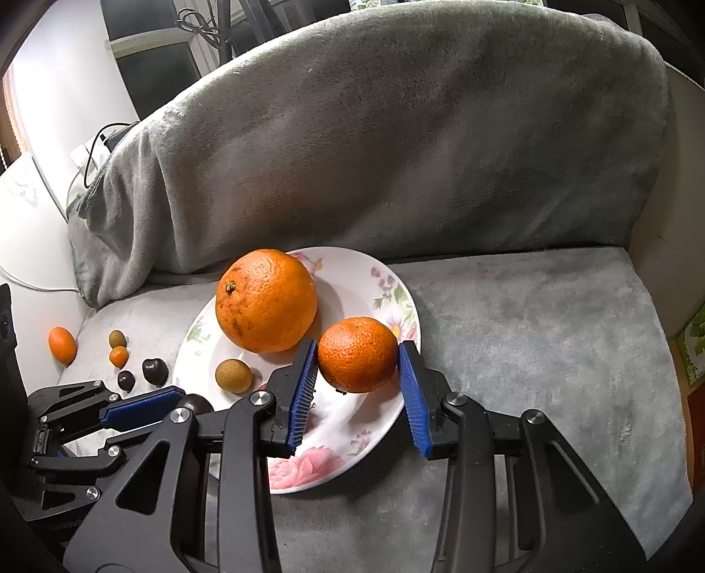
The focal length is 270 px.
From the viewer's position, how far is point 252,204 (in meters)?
0.203

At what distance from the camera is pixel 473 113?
0.131m

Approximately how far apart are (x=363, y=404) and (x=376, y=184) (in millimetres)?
143

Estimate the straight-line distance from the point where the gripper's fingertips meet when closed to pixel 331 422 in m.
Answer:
0.047

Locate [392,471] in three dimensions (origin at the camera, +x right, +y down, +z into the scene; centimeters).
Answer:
(2.0, 10.3, 11.8)

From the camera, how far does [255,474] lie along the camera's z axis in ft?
0.159

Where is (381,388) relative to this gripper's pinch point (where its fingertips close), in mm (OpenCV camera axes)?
(12, 21, 3)

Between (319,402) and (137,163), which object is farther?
(137,163)

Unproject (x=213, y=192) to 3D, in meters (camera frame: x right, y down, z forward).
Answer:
(-0.119, -0.072, 0.199)

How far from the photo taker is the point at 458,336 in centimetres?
16.4

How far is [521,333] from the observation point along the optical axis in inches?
5.83

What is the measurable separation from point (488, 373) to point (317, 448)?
0.105 meters

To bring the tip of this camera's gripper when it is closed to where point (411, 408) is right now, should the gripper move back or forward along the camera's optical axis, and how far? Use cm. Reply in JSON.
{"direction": "back", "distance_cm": 4.2}

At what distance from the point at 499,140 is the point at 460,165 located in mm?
32

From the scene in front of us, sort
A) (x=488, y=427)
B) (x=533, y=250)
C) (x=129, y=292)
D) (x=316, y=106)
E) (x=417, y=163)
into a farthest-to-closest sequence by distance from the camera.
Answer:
(x=129, y=292)
(x=533, y=250)
(x=417, y=163)
(x=316, y=106)
(x=488, y=427)

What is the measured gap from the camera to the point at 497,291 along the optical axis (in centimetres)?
17.6

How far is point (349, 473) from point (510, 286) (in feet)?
0.535

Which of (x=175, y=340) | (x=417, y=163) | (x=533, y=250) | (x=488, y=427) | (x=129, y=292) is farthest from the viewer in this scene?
(x=129, y=292)

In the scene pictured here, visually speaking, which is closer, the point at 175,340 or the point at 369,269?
the point at 369,269

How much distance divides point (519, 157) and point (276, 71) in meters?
0.167

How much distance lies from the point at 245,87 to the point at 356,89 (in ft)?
0.252

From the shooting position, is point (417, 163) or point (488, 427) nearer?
point (488, 427)

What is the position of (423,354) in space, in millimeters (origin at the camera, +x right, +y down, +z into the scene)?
(43, 48, 164)

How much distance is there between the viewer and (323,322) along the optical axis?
19.6 cm

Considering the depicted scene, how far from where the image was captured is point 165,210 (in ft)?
0.725

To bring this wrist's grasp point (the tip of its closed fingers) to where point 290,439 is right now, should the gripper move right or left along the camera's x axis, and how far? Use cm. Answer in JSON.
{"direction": "left", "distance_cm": 1.9}

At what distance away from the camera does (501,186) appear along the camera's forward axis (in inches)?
6.30
